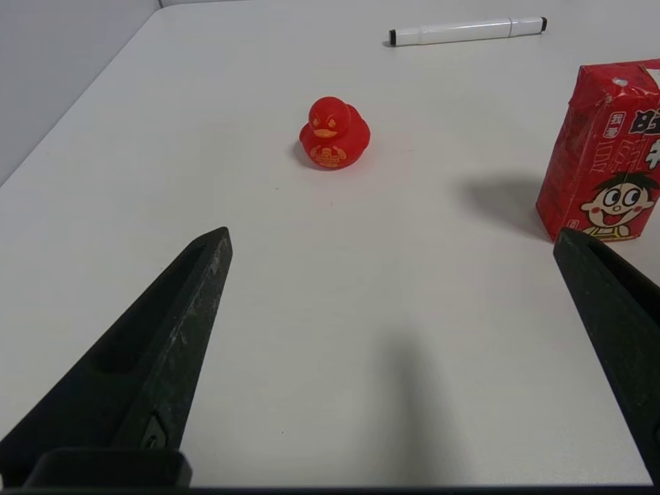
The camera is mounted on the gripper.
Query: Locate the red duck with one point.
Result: [334, 135]
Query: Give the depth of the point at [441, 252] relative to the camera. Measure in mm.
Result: 279 mm
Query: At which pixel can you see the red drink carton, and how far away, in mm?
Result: [621, 148], 220 mm
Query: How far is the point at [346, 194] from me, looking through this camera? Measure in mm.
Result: 327 mm
